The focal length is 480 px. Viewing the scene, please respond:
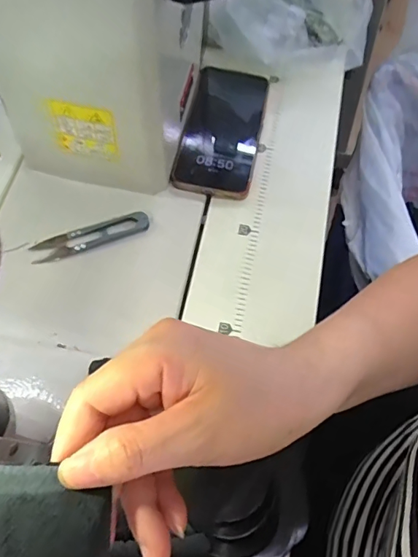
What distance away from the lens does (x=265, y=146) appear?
1.608ft

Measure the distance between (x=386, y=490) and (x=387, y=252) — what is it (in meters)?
0.31

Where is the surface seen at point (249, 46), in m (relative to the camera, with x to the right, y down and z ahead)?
(0.042, -0.240, 0.497)

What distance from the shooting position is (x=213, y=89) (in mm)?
622

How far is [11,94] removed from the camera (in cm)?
37.8

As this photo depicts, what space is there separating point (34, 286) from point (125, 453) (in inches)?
9.99

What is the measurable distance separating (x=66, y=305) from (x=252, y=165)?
8.74 inches

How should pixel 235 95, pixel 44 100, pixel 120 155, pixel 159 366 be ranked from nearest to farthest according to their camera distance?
pixel 159 366 < pixel 44 100 < pixel 120 155 < pixel 235 95

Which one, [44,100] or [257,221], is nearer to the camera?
[44,100]

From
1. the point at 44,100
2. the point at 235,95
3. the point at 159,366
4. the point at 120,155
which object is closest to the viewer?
the point at 159,366

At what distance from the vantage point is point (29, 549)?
0.635 ft

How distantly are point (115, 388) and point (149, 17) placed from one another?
232 millimetres

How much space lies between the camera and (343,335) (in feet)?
0.83

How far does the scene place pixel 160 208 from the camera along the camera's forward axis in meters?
0.46

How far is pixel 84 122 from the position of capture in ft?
1.26

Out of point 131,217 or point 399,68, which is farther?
point 399,68

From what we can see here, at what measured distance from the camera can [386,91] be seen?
29.79 inches

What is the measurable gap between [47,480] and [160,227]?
0.930 feet

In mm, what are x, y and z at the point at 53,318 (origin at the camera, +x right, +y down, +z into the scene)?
(-127, 33, 404)

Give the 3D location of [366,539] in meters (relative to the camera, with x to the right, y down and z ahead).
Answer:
(0.127, 0.211, 0.381)

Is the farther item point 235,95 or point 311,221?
point 235,95

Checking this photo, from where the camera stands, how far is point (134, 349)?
0.686ft

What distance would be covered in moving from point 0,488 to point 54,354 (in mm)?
203
